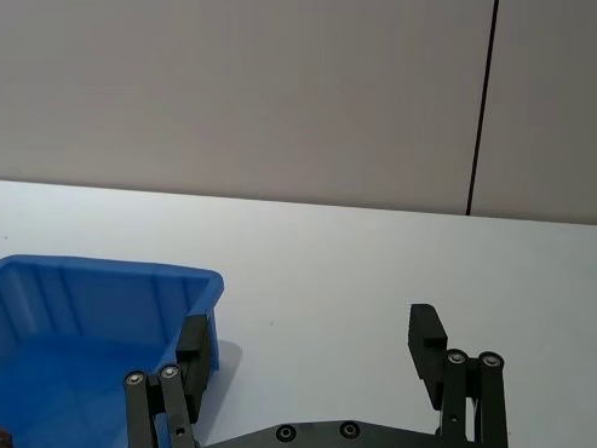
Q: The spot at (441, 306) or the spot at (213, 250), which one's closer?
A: The spot at (441, 306)
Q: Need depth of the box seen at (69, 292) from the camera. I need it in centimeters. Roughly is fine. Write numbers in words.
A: Thirty-five centimetres
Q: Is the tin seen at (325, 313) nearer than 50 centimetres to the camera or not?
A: Can't see any tin
